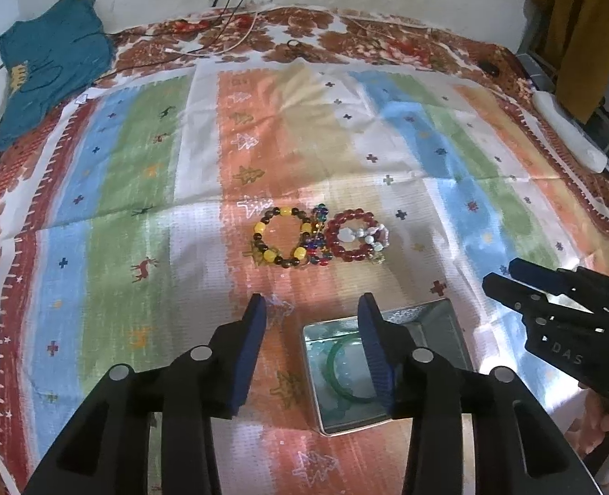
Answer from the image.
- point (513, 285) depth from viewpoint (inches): 6.1
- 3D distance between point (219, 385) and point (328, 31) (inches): 36.1
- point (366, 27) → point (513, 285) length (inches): 36.0
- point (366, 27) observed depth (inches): 27.3
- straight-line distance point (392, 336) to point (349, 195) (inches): 11.8
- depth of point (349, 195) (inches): 14.5
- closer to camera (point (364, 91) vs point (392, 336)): point (392, 336)
